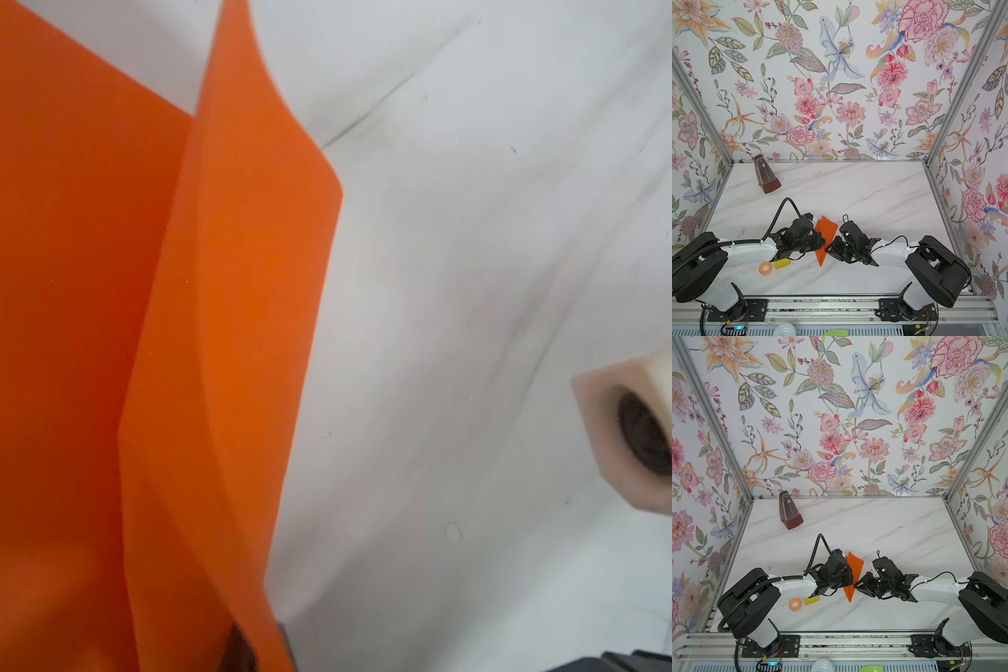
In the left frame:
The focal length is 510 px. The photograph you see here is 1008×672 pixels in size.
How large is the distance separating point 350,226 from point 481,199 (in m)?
0.074

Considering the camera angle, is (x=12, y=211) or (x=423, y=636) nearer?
(x=12, y=211)

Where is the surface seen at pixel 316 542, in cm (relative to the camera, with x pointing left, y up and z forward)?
(0.6, -5.5, 14.1)

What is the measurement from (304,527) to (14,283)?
0.094 metres

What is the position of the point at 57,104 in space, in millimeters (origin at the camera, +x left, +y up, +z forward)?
(56, 43, 96)

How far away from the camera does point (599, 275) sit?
0.285 m

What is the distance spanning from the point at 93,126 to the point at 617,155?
28.7 centimetres

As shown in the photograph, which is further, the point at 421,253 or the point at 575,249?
the point at 575,249

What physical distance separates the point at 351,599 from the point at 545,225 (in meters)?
0.175

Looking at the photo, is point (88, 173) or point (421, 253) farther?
point (421, 253)

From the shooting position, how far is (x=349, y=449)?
0.498 feet

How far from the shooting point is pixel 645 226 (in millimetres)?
332

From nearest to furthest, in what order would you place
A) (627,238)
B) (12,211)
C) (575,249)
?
(12,211) < (575,249) < (627,238)

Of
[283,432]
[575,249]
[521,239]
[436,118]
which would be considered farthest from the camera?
[575,249]

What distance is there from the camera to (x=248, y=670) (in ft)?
0.247

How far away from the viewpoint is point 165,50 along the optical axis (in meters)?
0.114

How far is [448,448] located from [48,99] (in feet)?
0.512

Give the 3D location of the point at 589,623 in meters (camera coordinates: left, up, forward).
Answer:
(-0.124, -0.135, 0.268)

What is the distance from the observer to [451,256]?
0.631 feet

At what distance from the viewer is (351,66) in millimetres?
158

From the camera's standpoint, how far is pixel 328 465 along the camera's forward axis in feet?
0.477

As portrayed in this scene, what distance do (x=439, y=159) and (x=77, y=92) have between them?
12.6 cm

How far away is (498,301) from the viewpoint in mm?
214
